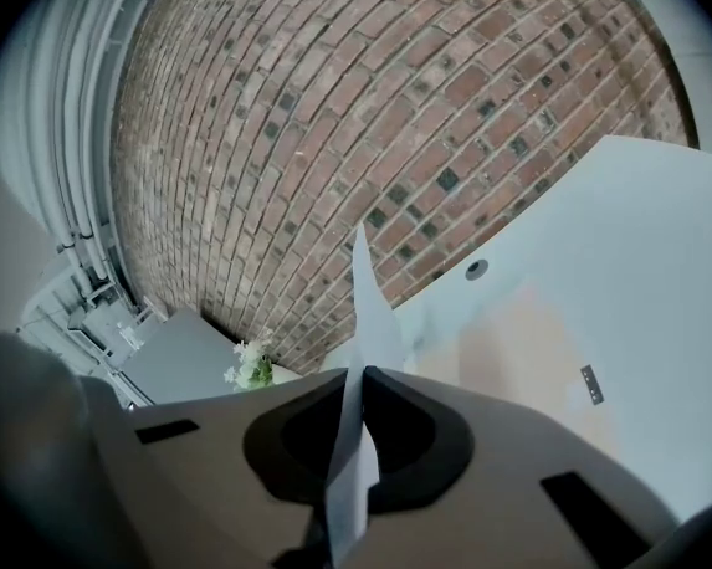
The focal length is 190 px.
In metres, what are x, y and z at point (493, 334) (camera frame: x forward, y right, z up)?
(0.249, 0.215, -0.081)

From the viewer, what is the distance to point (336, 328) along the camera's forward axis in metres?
0.740

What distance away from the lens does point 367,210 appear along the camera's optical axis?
44.9 cm

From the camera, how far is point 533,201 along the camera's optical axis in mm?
323

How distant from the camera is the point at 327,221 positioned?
0.491 meters

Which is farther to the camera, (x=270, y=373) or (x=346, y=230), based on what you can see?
(x=270, y=373)

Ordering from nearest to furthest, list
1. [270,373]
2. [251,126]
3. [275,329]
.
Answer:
1. [251,126]
2. [270,373]
3. [275,329]

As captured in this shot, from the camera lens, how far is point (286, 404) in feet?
0.214

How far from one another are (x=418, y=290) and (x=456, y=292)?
6.34 inches

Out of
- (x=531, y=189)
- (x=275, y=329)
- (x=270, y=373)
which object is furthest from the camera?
(x=275, y=329)

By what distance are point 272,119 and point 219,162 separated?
233mm

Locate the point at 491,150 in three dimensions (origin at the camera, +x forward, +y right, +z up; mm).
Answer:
(296, 293, 291)

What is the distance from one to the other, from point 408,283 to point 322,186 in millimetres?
359

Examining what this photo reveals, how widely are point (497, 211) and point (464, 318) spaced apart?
279 mm

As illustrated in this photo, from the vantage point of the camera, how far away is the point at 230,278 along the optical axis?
73.4 cm

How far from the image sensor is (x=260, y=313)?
81.7 cm

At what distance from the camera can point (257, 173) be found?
17.60 inches

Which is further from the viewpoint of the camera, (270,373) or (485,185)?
(270,373)

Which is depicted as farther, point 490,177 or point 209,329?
point 209,329

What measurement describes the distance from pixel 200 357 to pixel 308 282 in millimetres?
748

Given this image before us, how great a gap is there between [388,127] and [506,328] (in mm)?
448

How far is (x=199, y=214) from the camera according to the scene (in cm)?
57.5

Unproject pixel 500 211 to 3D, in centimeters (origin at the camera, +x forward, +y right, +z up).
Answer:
(36.5, 34.8, 17.5)
